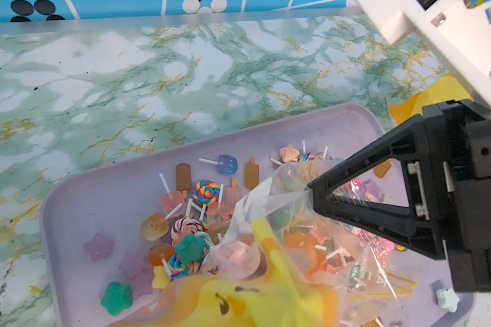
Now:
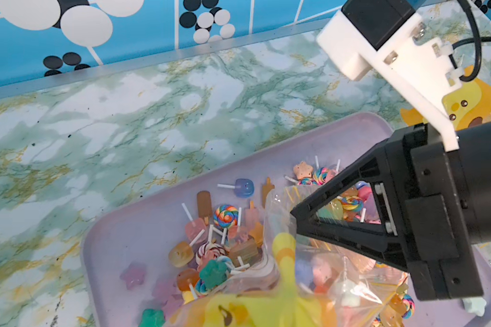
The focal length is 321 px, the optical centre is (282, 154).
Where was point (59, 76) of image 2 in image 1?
[28, 24]
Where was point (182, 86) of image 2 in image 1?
[167, 53]
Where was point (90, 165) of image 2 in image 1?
[57, 123]
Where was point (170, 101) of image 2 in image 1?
[153, 66]
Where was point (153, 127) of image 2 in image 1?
[132, 91]
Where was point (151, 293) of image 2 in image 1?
[118, 266]
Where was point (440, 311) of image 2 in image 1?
[414, 305]
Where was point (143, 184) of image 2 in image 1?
[117, 149]
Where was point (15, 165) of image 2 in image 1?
out of view
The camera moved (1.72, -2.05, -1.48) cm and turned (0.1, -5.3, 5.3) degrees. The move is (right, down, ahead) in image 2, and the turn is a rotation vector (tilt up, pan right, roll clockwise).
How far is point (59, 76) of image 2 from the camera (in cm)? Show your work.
Match in image 1: (28, 24)
Lens distortion: small, but non-square pixels can throw off triangulation
Depth ≈ 40.8 cm
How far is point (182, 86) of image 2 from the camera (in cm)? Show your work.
Match in image 1: (167, 53)
Lens distortion: small, but non-square pixels can throw off triangulation
Depth ≈ 42.8 cm
